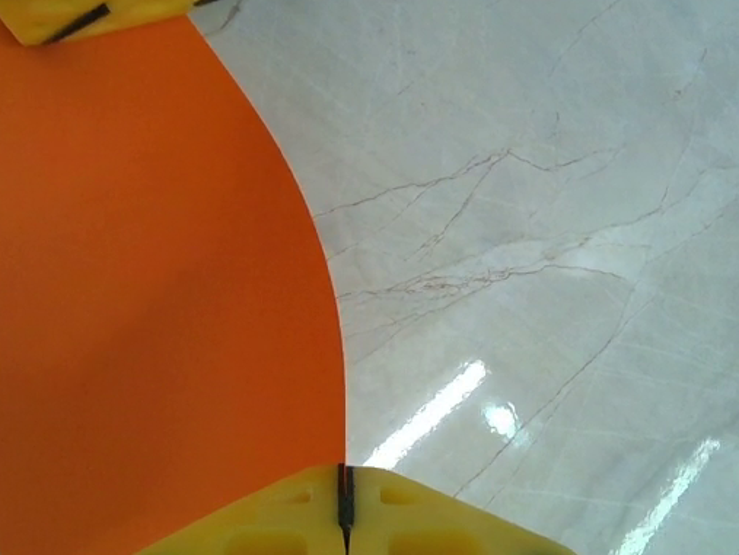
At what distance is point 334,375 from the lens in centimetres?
14.9

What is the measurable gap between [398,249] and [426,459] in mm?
59

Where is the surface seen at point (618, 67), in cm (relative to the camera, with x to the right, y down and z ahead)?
(8.5, -7.2, 20.0)

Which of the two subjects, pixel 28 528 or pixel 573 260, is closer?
pixel 28 528

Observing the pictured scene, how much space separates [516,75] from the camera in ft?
0.599

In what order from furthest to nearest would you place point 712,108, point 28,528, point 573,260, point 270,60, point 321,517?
1. point 712,108
2. point 573,260
3. point 270,60
4. point 28,528
5. point 321,517

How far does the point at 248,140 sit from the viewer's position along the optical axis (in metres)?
0.146

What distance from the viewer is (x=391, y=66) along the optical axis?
0.166 m

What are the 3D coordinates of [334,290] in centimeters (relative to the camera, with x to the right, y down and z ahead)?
(-1.0, 0.4, 15.4)

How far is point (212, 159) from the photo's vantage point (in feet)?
0.468

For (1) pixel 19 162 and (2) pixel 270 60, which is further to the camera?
(2) pixel 270 60

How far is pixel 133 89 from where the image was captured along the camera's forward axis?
0.136 metres

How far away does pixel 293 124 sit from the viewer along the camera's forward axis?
0.502 feet

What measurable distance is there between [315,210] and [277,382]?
46 mm

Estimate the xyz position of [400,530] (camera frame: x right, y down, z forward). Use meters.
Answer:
(0.004, 0.031, 0.070)

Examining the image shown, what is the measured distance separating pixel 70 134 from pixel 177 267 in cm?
3.9

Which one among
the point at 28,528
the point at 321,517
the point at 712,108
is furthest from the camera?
the point at 712,108

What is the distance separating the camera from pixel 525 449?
17.3 cm

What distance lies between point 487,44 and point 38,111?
0.421ft

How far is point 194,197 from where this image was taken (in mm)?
140

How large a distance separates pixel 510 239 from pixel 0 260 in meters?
0.136

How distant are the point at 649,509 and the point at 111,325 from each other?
0.574ft

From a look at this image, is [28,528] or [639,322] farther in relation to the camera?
[639,322]
